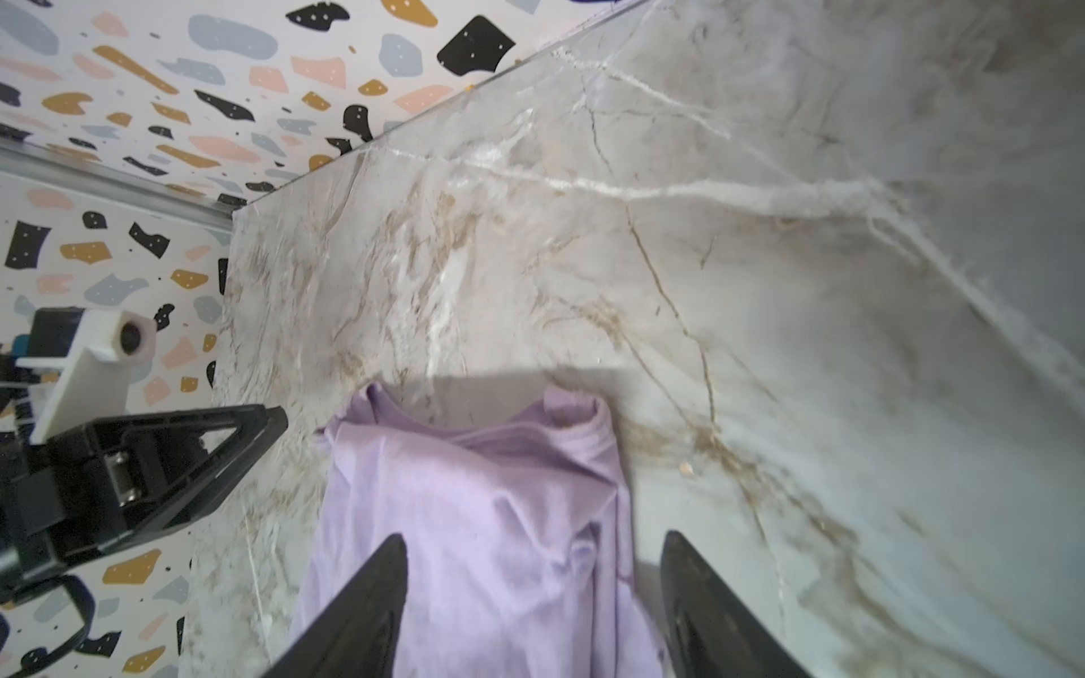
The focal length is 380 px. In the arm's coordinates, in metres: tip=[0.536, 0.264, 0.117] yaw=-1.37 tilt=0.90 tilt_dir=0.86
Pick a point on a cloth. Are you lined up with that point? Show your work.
Cloth: pixel (506, 502)
Spot straight below the gripper: (657, 493)
Error right in the picture ~ -0.053 m
Error up in the picture ~ -0.003 m
Picture right, in the arm's axes = (cos(yaw), sin(yaw)) = (cos(-1.37), sin(-1.37)) = (0.199, -0.980)
Picture up, in the arm's axes = (-sin(yaw), cos(yaw)) = (0.980, 0.199)
Move = error right * picture right + error up * picture up = -0.053 * (0.199, -0.980) + (-0.003) * (0.980, 0.199) = (-0.013, 0.051) m
Target = tip + move = (0.536, 0.264) + (-0.013, 0.051) = (0.523, 0.315) m
Length of the move = sqrt((-0.013)**2 + 0.051**2) = 0.053 m
Lined up (within 0.02 m)? 0.053 >= 0.02, so no
